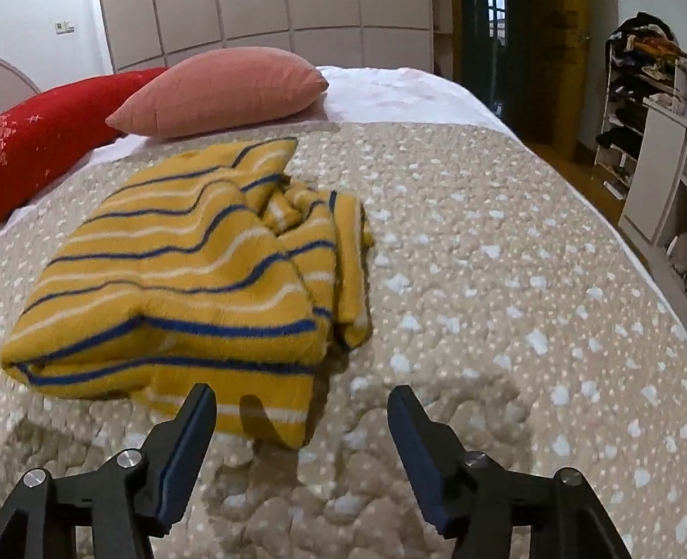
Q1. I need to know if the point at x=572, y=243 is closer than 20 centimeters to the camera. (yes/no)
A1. no

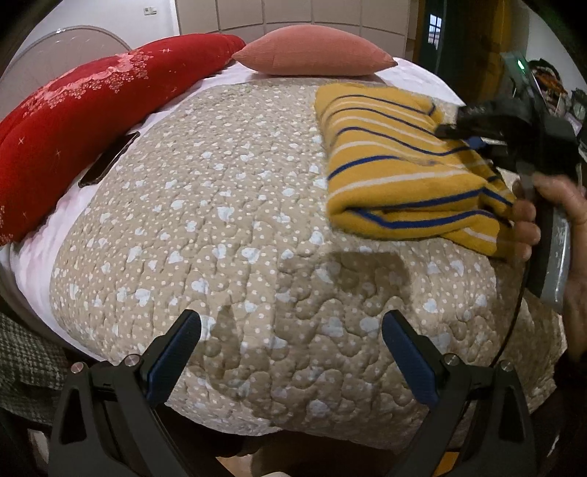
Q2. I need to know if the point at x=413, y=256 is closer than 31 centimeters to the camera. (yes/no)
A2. yes

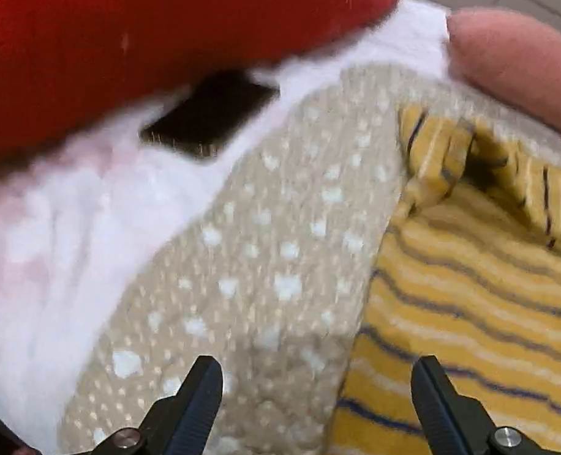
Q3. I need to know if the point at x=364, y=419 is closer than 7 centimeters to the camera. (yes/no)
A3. no

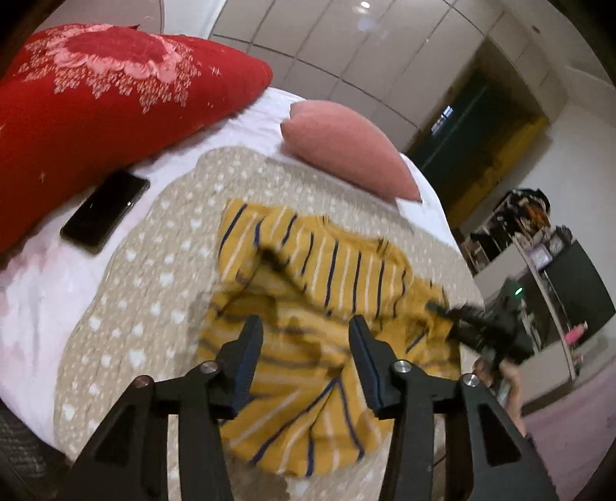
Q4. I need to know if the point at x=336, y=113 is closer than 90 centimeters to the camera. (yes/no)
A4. yes

